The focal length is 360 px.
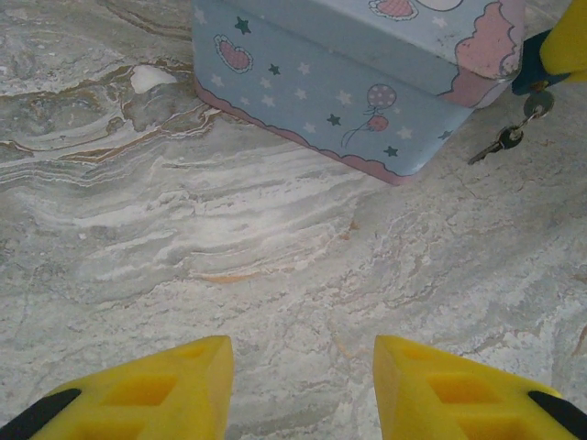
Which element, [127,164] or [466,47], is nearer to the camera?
[466,47]

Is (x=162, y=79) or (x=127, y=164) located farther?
(x=162, y=79)

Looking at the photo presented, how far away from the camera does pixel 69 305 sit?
0.13m

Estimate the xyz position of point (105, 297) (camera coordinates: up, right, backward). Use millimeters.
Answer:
(-29, -73, -135)

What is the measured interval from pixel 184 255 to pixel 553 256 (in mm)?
186

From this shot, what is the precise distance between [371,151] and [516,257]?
0.09 metres

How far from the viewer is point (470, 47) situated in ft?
0.41

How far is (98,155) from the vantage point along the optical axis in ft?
0.52

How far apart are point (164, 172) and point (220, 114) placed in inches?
1.73

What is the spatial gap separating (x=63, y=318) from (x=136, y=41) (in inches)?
5.74

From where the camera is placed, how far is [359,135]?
0.547 ft

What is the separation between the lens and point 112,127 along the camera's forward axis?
0.17m

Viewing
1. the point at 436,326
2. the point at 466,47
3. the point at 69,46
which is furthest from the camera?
the point at 69,46

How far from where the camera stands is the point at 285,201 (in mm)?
168

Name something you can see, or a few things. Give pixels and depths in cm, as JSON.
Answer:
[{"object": "bare tabletop", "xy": [228, 238], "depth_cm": 15.5}]

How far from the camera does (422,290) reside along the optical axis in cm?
16.4

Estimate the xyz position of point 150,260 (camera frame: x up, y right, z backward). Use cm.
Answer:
(-1.6, -5.9, -14.4)

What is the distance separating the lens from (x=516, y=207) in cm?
19.7
